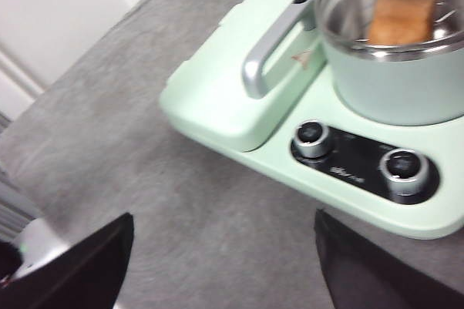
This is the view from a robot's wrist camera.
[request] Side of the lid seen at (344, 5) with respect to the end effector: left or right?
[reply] To bring the tool in line with the lid seen at (344, 5), nudge it right.
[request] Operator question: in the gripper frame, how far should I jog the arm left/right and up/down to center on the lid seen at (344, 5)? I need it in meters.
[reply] The in-plane displacement from the gripper axis to the lid seen at (344, 5) amounts to 0.111 m to the right and 0.071 m up.
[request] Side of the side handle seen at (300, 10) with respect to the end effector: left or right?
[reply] To bring the tool in line with the side handle seen at (300, 10), nudge it right.
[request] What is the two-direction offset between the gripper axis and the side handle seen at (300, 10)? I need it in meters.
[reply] The alignment correction needed for the side handle seen at (300, 10) in the gripper frame is 0.080 m to the right and 0.067 m up.
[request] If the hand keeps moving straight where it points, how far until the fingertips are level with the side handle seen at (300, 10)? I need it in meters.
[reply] Moving straight along its axis, the tool tip reaches the level of the side handle seen at (300, 10) after 0.286 m.
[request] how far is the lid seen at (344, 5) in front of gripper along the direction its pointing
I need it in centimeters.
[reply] Depth-wise, along the approach, the lid seen at (344, 5) lies in front of the fingers by 23.8 cm.
